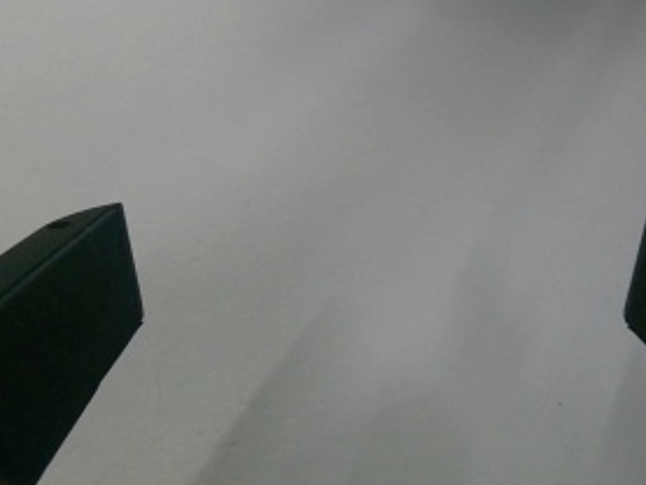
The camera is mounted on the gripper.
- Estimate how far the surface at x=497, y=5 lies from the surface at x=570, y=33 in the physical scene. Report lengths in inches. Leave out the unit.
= 1.5
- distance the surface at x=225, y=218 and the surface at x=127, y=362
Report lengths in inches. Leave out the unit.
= 2.1
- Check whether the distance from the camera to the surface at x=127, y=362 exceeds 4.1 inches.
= yes
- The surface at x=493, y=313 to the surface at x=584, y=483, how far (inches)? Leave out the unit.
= 1.8
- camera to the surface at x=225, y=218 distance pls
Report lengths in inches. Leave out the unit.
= 6.6
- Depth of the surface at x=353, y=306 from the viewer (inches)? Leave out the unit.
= 5.7
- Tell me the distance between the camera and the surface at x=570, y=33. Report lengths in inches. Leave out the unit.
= 8.5
